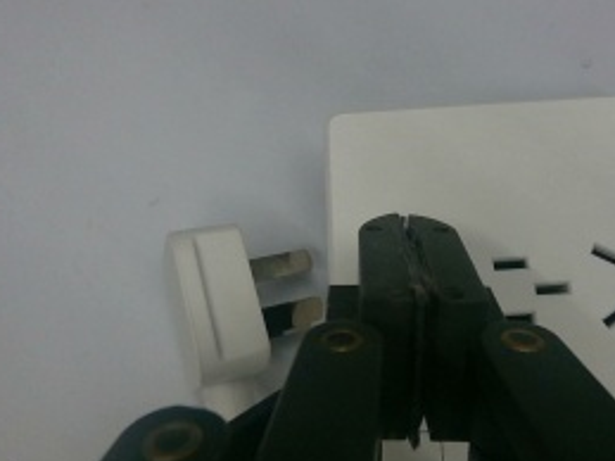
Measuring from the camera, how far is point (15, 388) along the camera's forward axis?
0.155 meters

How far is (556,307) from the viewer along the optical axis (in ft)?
0.372

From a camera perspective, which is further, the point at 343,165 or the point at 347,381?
the point at 343,165

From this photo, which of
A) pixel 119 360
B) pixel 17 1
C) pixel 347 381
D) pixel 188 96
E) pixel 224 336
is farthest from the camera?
pixel 17 1

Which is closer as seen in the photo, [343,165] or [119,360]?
[343,165]

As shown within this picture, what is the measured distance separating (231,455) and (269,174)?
113mm

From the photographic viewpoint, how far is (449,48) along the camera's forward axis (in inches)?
6.46

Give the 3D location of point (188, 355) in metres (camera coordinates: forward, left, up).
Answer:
(0.121, 0.027, -0.028)

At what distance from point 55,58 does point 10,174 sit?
0.043m

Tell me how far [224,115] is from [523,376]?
13.3cm

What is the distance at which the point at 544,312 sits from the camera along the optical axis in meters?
0.114

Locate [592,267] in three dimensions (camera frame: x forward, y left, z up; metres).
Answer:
(0.114, -0.067, -0.009)

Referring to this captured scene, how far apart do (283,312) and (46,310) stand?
78 mm

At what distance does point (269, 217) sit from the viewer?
157 millimetres

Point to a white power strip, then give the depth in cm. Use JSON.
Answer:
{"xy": [518, 181], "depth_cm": 12.3}

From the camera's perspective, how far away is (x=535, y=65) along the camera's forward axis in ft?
0.518

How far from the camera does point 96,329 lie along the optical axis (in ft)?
0.512

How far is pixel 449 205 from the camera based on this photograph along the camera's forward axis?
0.124 m
